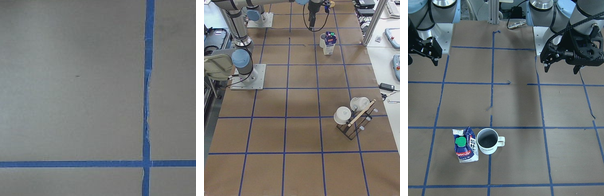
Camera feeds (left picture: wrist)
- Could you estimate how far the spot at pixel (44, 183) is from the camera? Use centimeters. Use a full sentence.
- Along the camera's viewing axis, the spot at pixel (44, 183) is 54.5 cm out.
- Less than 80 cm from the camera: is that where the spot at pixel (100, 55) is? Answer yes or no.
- yes
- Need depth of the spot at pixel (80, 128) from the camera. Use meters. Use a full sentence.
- The camera is separated from the spot at pixel (80, 128) by 0.512 m.
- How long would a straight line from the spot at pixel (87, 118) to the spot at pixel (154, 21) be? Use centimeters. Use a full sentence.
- Measured in 3D, the distance from the spot at pixel (87, 118) to the spot at pixel (154, 21) is 15.8 cm.
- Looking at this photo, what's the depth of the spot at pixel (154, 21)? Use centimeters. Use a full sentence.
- The spot at pixel (154, 21) appears at a camera distance of 45.7 cm.
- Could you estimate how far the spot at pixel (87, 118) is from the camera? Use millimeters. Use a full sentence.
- The spot at pixel (87, 118) is at a depth of 506 mm.
